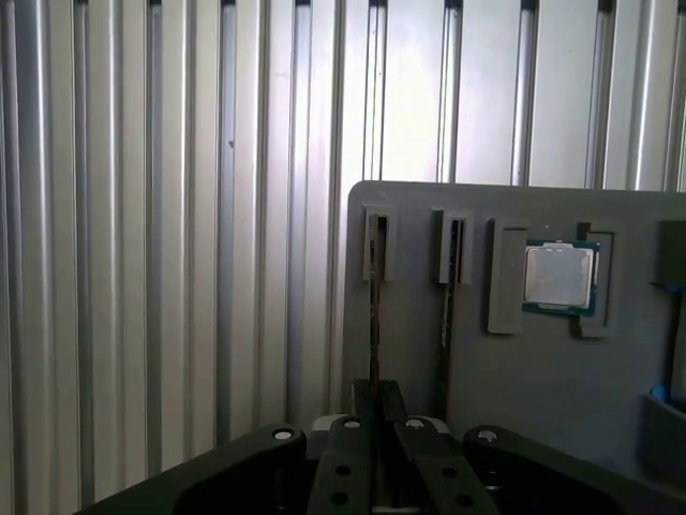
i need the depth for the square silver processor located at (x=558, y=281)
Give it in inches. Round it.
About 8 inches
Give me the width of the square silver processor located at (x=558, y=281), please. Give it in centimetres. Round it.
About 3 centimetres
